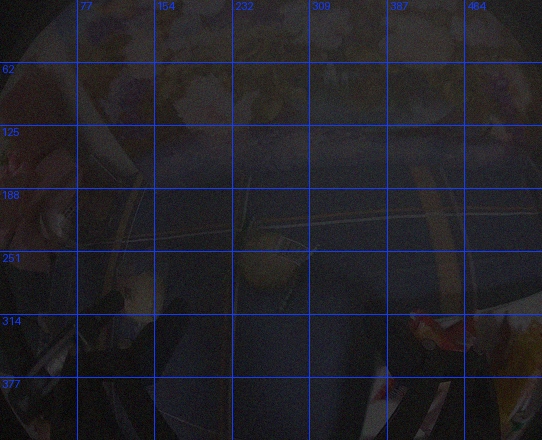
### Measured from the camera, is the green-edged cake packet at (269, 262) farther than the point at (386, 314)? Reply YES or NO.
YES

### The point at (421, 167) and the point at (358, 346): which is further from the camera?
The point at (421, 167)

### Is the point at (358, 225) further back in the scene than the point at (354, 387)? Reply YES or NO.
YES

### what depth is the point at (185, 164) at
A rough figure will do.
Approx. 9 inches

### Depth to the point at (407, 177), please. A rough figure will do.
Approx. 7 inches

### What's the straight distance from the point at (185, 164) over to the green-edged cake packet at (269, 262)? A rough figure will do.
Approx. 7 inches

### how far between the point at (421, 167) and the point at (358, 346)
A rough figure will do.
Approx. 8 inches

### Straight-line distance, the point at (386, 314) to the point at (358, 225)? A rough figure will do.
Approx. 5 inches

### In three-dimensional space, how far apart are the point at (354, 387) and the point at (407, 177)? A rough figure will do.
Approx. 8 inches

